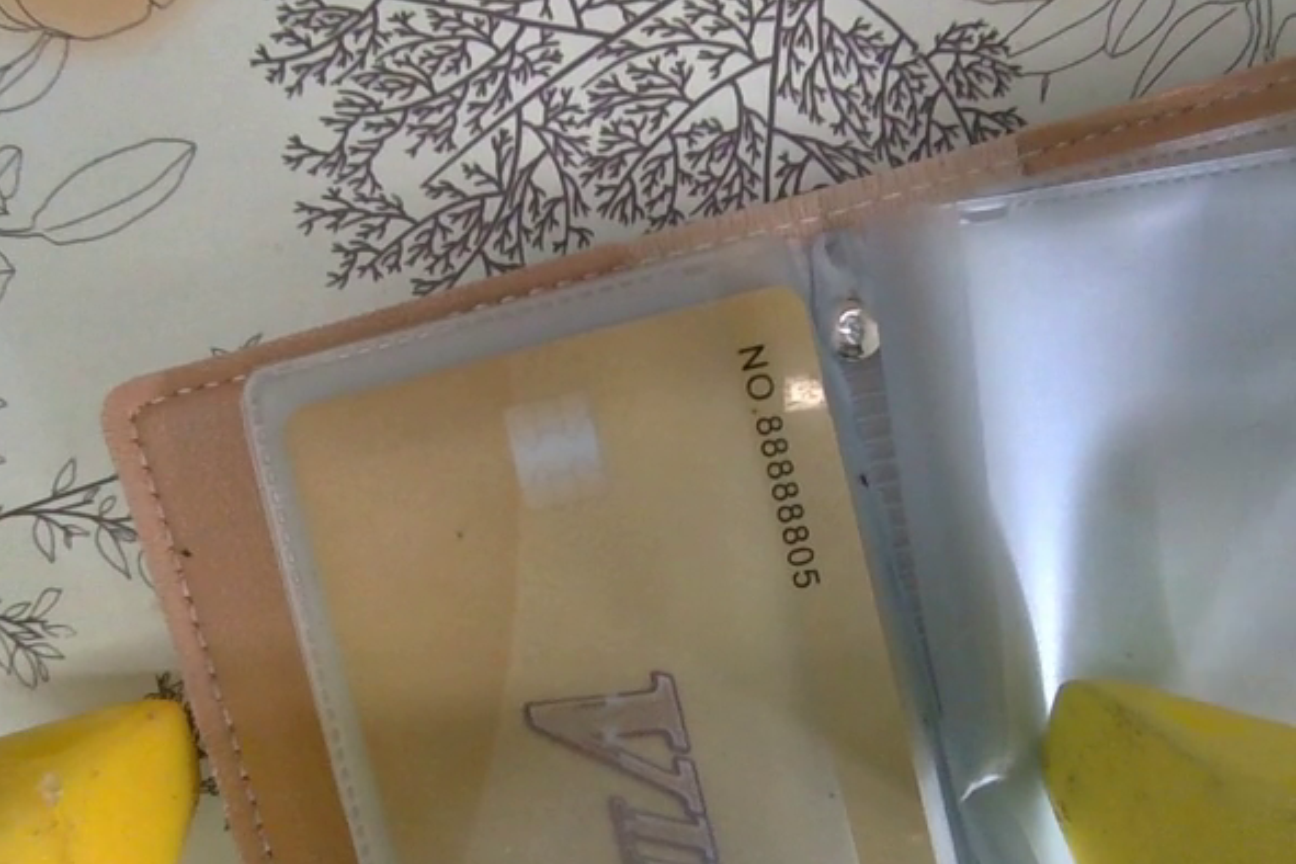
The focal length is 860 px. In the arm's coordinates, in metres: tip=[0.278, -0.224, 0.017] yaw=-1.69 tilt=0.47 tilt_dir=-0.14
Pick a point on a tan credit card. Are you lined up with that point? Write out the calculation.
Tan credit card: pixel (597, 590)
Where the gripper would land: (618, 735)
Offset right in the picture ≈ -0.002 m
Offset up in the picture ≈ 0.017 m
Picture right, in the arm's axes = (cos(yaw), sin(yaw)) = (cos(-1.69), sin(-1.69)) = (-0.119, -0.993)
Picture up, in the arm's axes = (-sin(yaw), cos(yaw)) = (0.993, -0.119)
Move = offset right × picture right + offset up × picture up = -0.002 × (-0.119, -0.993) + 0.017 × (0.993, -0.119) = (0.017, 0.000) m
New position = tip + move = (0.278, -0.224) + (0.017, 0.000) = (0.295, -0.224) m
Length of the move = √(0.017² + 0.000²) = 0.017 m
Lined up (within 0.02 m)? 0.017 < 0.02, so yes
